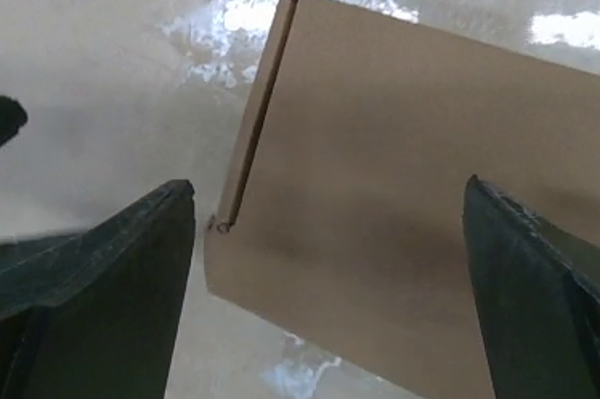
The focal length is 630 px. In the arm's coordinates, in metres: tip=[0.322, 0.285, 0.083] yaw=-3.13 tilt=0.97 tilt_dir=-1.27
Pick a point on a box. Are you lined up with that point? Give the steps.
Box: at (374, 114)
Going straight down, the gripper lands at: (385, 181)
Gap right in the image ≈ -0.003 m
Gap up in the image ≈ 0.020 m
Image right, in the arm's axes = (cos(yaw), sin(yaw)) = (cos(-3.13), sin(-3.13)) = (-1.000, -0.012)
Image up, in the arm's axes = (-sin(yaw), cos(yaw)) = (0.012, -1.000)
Move = gap right × image right + gap up × image up = -0.003 × (-1.000, -0.012) + 0.020 × (0.012, -1.000) = (0.003, -0.020) m
Goal = tip + move = (0.322, 0.285) + (0.003, -0.020) = (0.325, 0.265) m
Length of the move = √(0.003² + (-0.020)²) = 0.02022 m
Lined up (within 0.02 m)? 0.02022 ≥ 0.02, so no
